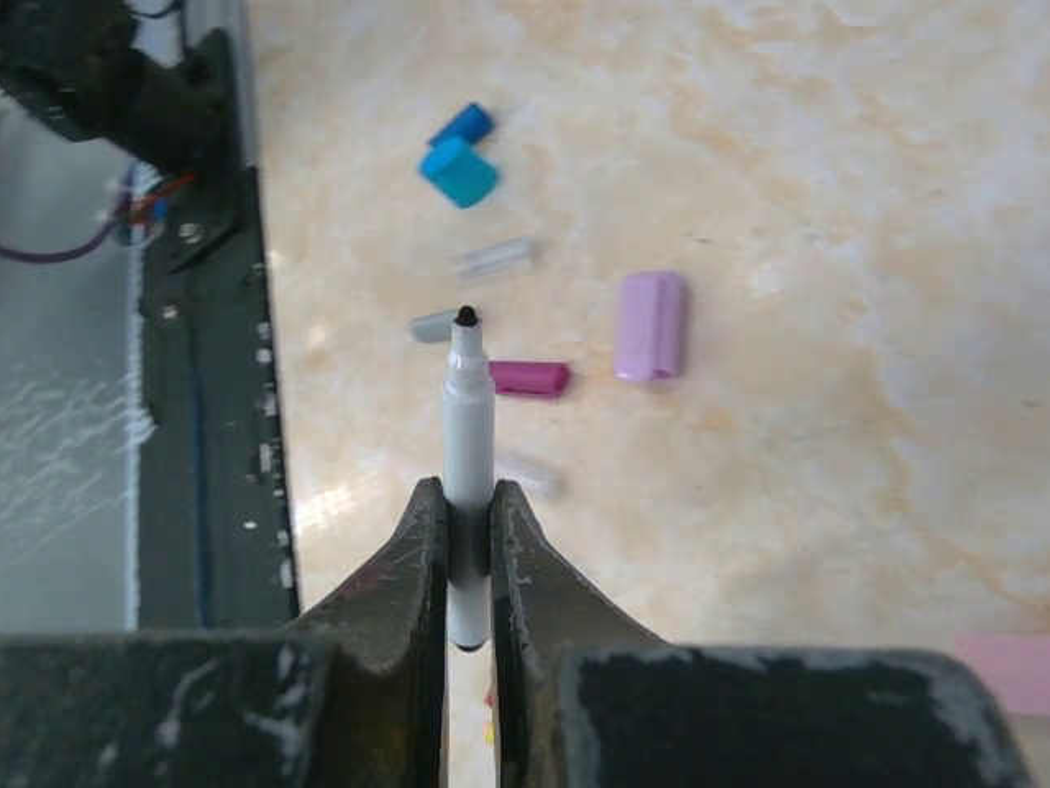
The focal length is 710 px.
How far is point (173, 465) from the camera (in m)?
0.410
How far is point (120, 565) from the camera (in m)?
0.412
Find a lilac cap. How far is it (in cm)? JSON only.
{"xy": [652, 291], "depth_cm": 25.8}
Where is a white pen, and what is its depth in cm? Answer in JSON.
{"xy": [468, 389], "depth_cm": 11.6}
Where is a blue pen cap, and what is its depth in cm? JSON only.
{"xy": [453, 168], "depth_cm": 32.2}
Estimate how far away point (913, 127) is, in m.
0.239
